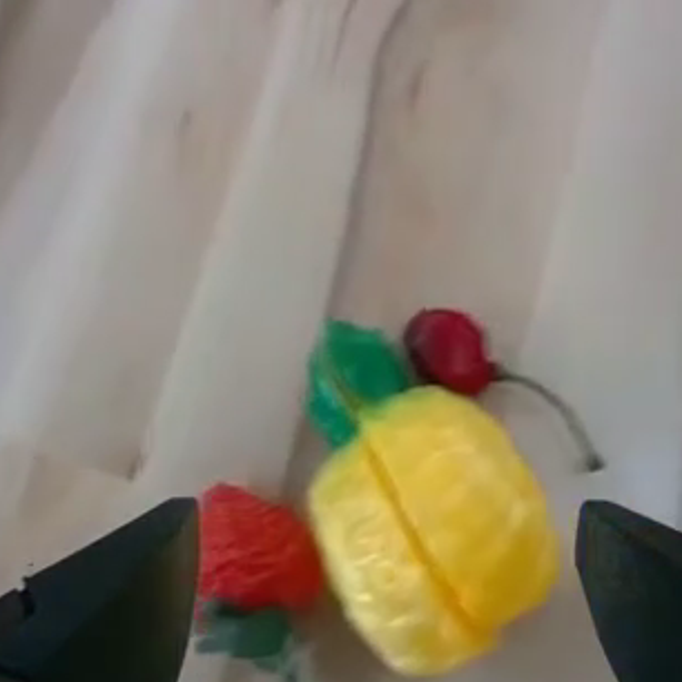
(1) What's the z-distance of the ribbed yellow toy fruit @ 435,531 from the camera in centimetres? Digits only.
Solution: 13.4
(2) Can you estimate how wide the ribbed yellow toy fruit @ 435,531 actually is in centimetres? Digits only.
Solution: 4.6
